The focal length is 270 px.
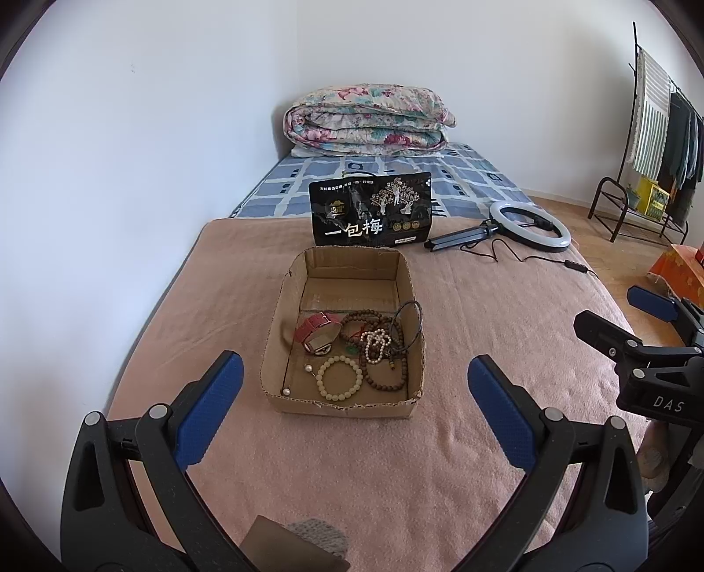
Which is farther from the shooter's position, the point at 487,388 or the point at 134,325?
the point at 134,325

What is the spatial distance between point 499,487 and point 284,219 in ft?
2.153

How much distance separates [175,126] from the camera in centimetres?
42.0

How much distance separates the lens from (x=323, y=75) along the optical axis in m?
1.235

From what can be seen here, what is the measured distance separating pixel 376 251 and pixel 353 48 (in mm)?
1434

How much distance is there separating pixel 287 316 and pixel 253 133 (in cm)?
77.3

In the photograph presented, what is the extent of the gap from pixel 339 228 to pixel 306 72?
1332 mm

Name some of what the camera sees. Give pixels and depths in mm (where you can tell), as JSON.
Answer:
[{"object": "cream bead bracelet", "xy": [340, 384]}, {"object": "pink-strapped watch", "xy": [318, 331]}, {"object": "folded floral quilt", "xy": [368, 121], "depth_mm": 1016}, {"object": "black snack bag", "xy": [372, 216], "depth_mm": 501}, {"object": "folded tripod", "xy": [528, 227]}, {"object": "clothes rack", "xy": [651, 145]}]

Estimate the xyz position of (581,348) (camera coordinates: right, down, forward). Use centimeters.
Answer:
(38.9, 12.0, 32.7)

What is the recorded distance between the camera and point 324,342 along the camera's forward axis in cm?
35.6

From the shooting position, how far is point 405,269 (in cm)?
40.1

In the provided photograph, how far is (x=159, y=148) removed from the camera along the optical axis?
0.387 metres

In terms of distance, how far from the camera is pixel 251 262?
51.0 cm

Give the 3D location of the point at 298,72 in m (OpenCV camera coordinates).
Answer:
(-0.318, -1.182, 1.212)

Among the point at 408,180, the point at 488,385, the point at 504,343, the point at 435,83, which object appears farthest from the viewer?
the point at 435,83

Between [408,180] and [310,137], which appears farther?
[310,137]

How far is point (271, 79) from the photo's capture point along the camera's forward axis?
2.908 feet

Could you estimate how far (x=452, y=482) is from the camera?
218mm
